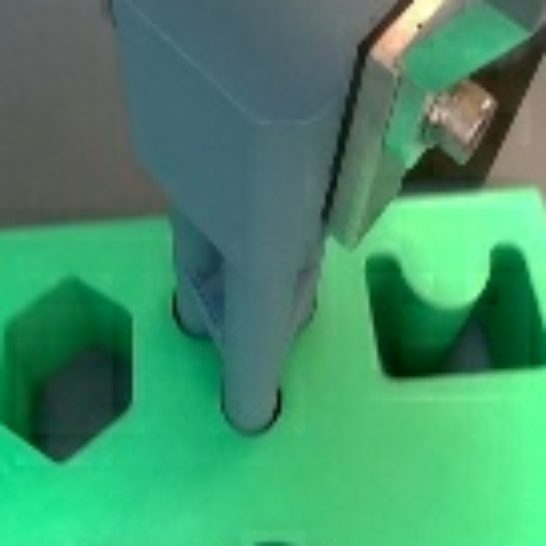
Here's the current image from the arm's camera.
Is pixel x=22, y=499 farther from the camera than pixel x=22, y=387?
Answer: no
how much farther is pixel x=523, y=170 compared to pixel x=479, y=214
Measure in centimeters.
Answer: 6.8 cm farther.
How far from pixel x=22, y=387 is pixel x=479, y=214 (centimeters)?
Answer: Close to 18.6 cm.
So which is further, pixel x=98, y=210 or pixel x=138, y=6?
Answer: Pixel x=98, y=210 is further away.
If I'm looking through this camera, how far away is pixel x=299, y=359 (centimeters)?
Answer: Around 22.9 cm.
